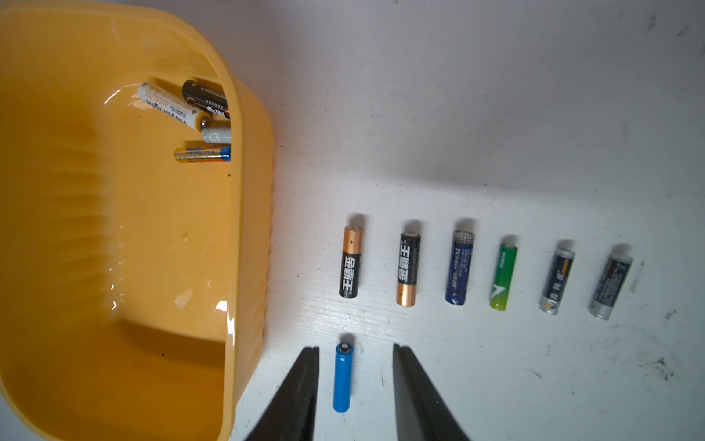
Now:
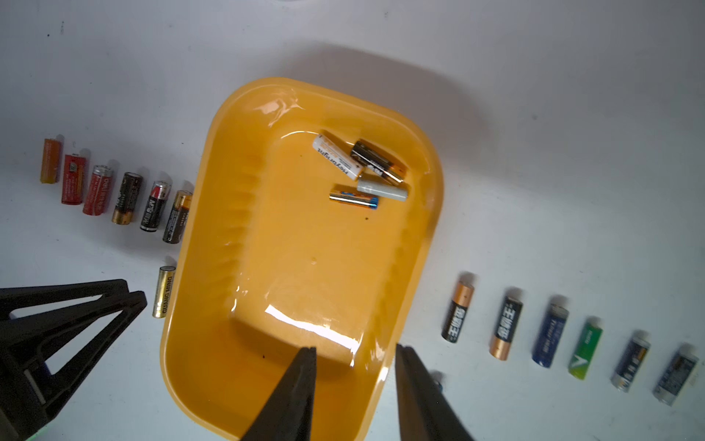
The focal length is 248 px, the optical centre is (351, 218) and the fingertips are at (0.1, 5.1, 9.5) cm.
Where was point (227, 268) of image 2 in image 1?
[90, 265]
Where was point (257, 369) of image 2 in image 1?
[156, 369]
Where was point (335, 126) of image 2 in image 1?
[165, 69]
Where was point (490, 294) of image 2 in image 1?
[387, 235]
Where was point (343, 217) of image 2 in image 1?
[204, 179]
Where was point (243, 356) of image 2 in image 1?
[140, 358]
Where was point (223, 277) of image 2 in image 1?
[86, 276]
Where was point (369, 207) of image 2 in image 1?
[222, 159]
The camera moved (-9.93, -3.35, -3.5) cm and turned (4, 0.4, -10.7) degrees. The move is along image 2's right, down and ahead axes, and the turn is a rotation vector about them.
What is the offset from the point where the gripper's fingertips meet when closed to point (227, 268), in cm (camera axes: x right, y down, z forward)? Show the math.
Same point in image 1: (90, 265)
Lens distortion: small
Corrected for the turn = (90, 265) rotated by (-4, -0.4, 10.7) degrees = (78, 233)
Shift in x = 78 - 227 = -149 px
Pixels from centre = 78 - 351 = -273 px
Depth = (focal length · move right - pixels from centre · move ahead) / shift = (248 · (-9.93) - (-273) · (-3.5)) / (-149) = (-2462.64 - 955.5) / (-149) = -3418.14 / (-149) = 22.9 cm
Right of the camera ≈ -11.4 cm
Down from the camera ≈ 4.3 cm
Offset = (right, down, depth) - fingertips = (-11.4, 4.3, 22.9) - (0.1, 5.1, 9.5) = (-11.5, -0.8, 13.4) cm
Is that point where the fingertips would close? no
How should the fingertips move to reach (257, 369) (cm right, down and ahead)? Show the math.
Same point in image 1: (156, 369)
Lens distortion: small
Corrected for the turn = (156, 369) rotated by (-4, -0.4, 10.7) degrees = (117, 353)
Shift in x = 117 - 257 = -140 px
Pixels from centre = 117 - 351 = -234 px
Depth = (focal length · move right - pixels from centre · move ahead) / shift = (248 · (-9.93) - (-234) · (-3.5)) / (-140) = (-2462.64 - 819) / (-140) = -3281.64 / (-140) = 23.4 cm
Right of the camera ≈ -8.9 cm
Down from the camera ≈ 13.3 cm
Offset = (right, down, depth) - fingertips = (-8.9, 13.3, 23.4) - (0.1, 5.1, 9.5) = (-9.0, 8.2, 13.9) cm
Is that point where the fingertips would close? no
